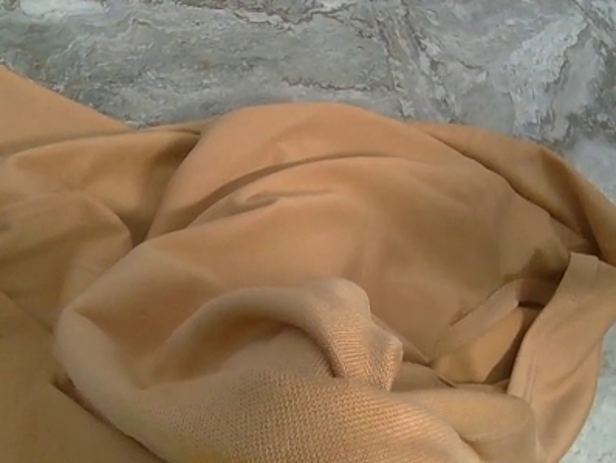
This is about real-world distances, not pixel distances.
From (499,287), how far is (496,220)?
33 millimetres

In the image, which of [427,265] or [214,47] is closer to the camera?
[427,265]

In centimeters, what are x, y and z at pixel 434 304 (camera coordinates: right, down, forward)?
(5.8, 3.4, 28.1)

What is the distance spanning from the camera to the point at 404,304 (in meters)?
0.274

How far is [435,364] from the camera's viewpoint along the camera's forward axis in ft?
0.903

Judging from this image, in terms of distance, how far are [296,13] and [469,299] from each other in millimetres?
196

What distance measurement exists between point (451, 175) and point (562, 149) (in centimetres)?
15.3

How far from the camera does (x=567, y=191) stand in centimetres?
33.6

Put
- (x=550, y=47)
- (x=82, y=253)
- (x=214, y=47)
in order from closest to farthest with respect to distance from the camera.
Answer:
(x=82, y=253)
(x=214, y=47)
(x=550, y=47)

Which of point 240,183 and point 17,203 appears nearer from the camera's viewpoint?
point 17,203

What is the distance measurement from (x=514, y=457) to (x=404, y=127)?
16.0 cm

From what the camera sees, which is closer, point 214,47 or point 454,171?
point 454,171

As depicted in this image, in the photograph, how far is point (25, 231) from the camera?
219mm

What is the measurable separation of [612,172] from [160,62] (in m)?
0.309

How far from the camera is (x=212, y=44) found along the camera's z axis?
0.328 metres

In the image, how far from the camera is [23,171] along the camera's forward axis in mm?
226

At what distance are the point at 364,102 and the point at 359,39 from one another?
0.156ft

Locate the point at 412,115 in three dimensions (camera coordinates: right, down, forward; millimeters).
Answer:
(62, -69, 365)

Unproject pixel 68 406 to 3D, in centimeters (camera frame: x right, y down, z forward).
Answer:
(-8.2, 6.0, 20.5)

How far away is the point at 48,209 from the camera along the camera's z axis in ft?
0.737

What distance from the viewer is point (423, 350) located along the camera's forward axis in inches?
10.79

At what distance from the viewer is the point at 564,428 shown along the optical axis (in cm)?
29.0

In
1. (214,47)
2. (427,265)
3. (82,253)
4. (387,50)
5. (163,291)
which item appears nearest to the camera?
(163,291)
